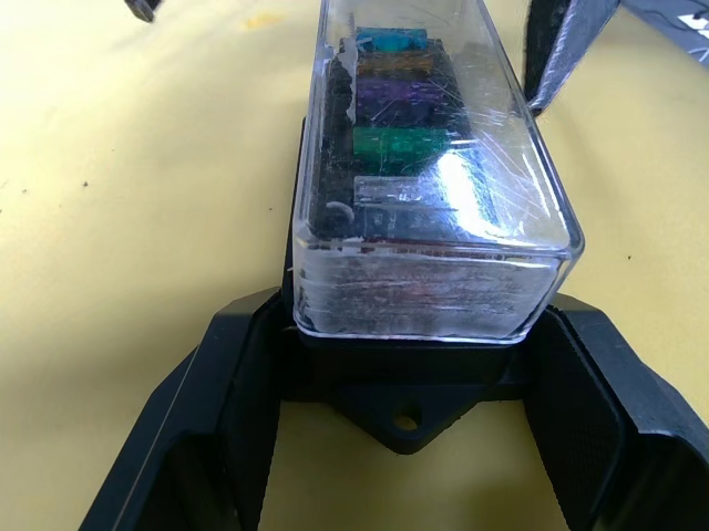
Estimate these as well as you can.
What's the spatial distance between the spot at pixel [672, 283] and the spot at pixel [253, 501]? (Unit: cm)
10.8 centimetres

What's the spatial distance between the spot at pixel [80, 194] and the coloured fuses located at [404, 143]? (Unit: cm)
11.2 centimetres

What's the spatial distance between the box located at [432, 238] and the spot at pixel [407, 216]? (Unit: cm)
0.6 centimetres

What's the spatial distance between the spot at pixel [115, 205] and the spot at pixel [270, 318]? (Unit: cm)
8.5 centimetres

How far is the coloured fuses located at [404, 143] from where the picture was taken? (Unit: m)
0.078 metres

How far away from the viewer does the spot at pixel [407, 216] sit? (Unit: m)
0.065 metres

